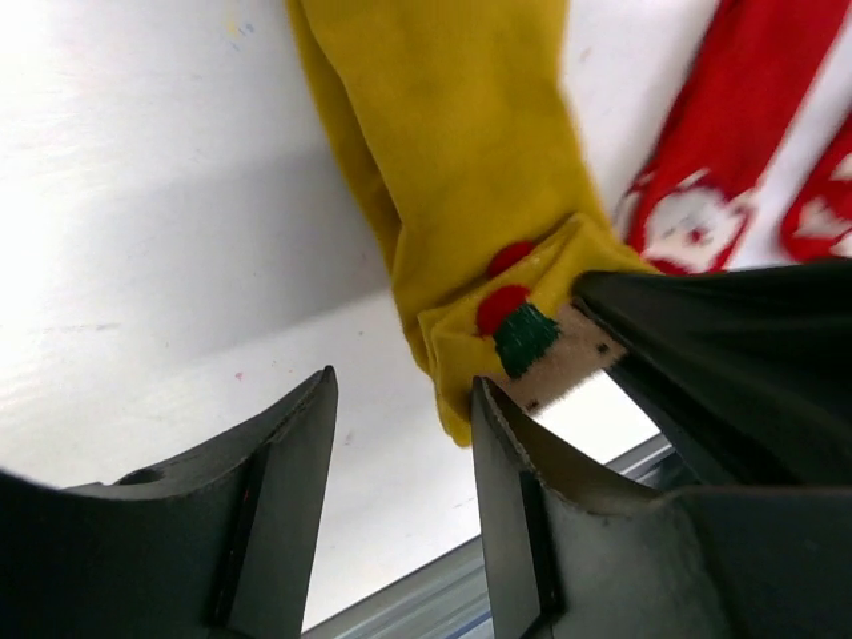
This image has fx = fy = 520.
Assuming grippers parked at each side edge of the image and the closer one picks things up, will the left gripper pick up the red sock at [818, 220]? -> no
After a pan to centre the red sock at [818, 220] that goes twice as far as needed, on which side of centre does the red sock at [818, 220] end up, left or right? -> left
